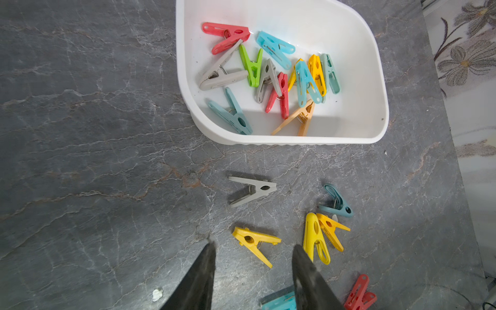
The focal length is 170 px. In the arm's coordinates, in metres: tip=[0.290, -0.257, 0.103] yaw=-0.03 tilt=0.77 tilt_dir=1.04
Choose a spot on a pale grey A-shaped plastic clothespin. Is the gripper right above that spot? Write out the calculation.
Pale grey A-shaped plastic clothespin: pixel (260, 187)
Spot straight below the gripper: (214, 222)
Error right in the image ~ 0.049 m
Error up in the image ~ 0.032 m
Image right, in the arm's axes = (cos(yaw), sin(yaw)) = (cos(-0.03), sin(-0.03)) = (1.000, -0.030)
Image up, in the arm's axes = (-sin(yaw), cos(yaw)) = (0.030, 1.000)
Move = error right * image right + error up * image up = 0.049 * (1.000, -0.030) + 0.032 * (0.030, 1.000) = (0.050, 0.031) m
Target = tip + move = (0.290, -0.257) + (0.050, 0.031) = (0.340, -0.226) m
Distance to move = sqrt(0.050**2 + 0.031**2) = 0.059 m
Lined up (within 0.02 m)? 0.059 >= 0.02, so no
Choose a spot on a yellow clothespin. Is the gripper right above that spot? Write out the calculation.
Yellow clothespin: pixel (248, 238)
Spot straight below the gripper: (214, 222)
Error right in the image ~ 0.038 m
Error up in the image ~ -0.018 m
Image right, in the arm's axes = (cos(yaw), sin(yaw)) = (cos(-0.03), sin(-0.03)) = (1.000, -0.030)
Image up, in the arm's axes = (-sin(yaw), cos(yaw)) = (0.030, 1.000)
Move = error right * image right + error up * image up = 0.038 * (1.000, -0.030) + (-0.018) * (0.030, 1.000) = (0.037, -0.019) m
Target = tip + move = (0.290, -0.257) + (0.037, -0.019) = (0.327, -0.276) m
Distance to move = sqrt(0.037**2 + (-0.019)**2) = 0.042 m
Lined up (within 0.02 m)? 0.042 >= 0.02, so no
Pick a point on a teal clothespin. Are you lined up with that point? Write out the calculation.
Teal clothespin: pixel (236, 119)
Spot straight below the gripper: (214, 222)
Error right in the image ~ 0.017 m
Error up in the image ~ 0.100 m
Image right, in the arm's axes = (cos(yaw), sin(yaw)) = (cos(-0.03), sin(-0.03)) = (1.000, -0.030)
Image up, in the arm's axes = (-sin(yaw), cos(yaw)) = (0.030, 1.000)
Move = error right * image right + error up * image up = 0.017 * (1.000, -0.030) + 0.100 * (0.030, 1.000) = (0.020, 0.099) m
Target = tip + move = (0.290, -0.257) + (0.020, 0.099) = (0.310, -0.158) m
Distance to move = sqrt(0.020**2 + 0.099**2) = 0.101 m
Lined up (within 0.02 m)? 0.101 >= 0.02, so no
